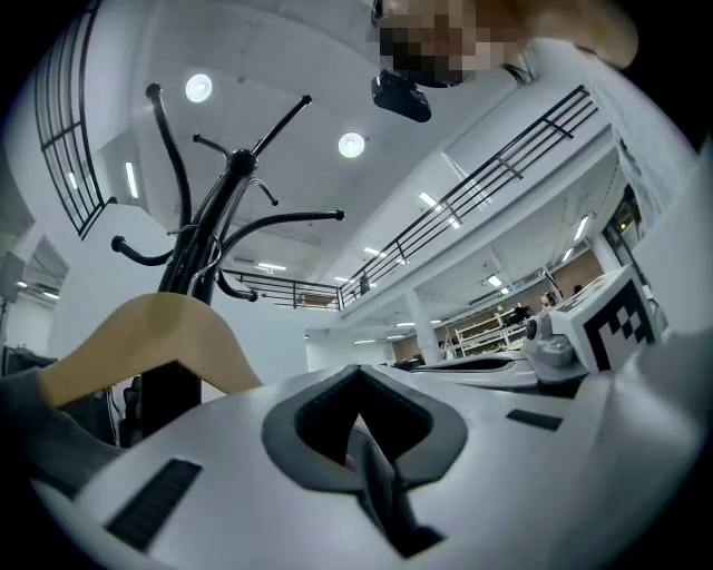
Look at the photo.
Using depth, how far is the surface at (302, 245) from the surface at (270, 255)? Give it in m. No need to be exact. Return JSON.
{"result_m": 1.3}
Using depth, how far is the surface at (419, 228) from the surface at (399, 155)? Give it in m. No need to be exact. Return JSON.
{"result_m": 2.0}
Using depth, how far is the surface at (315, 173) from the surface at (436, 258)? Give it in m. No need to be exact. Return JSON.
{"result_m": 3.6}
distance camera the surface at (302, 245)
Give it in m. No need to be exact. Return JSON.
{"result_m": 5.7}
